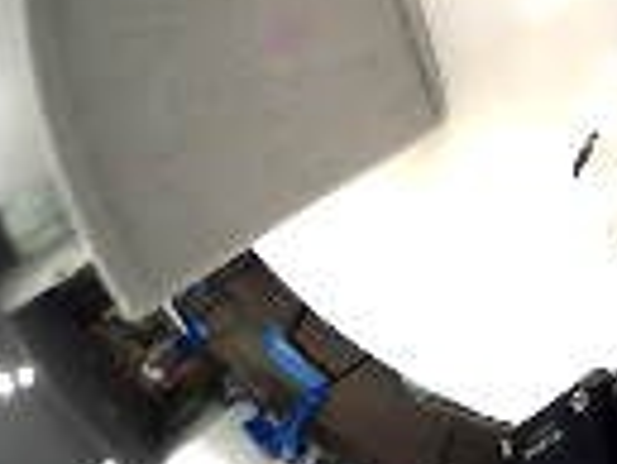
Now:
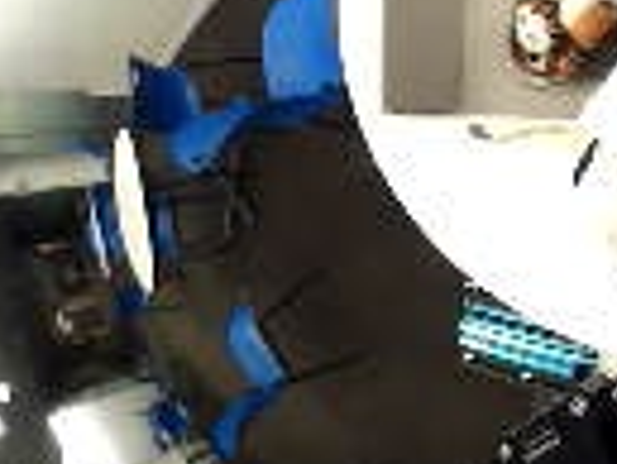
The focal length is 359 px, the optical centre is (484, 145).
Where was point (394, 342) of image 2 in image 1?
hidden
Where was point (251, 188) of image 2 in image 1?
hidden
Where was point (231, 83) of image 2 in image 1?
hidden
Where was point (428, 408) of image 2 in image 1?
hidden
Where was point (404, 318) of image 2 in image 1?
hidden
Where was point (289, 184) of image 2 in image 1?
hidden
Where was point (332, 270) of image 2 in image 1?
hidden
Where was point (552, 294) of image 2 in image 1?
[436, 367]
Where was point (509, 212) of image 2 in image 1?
[346, 274]
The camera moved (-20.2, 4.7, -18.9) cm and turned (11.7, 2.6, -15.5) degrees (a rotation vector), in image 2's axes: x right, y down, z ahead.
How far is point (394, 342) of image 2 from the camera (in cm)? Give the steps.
Same point in image 1: hidden, so can't triangulate
Depth by eye ≈ 166.6 cm
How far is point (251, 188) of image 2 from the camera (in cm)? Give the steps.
Same point in image 1: hidden, so can't triangulate
Depth by eye ≈ 217.6 cm
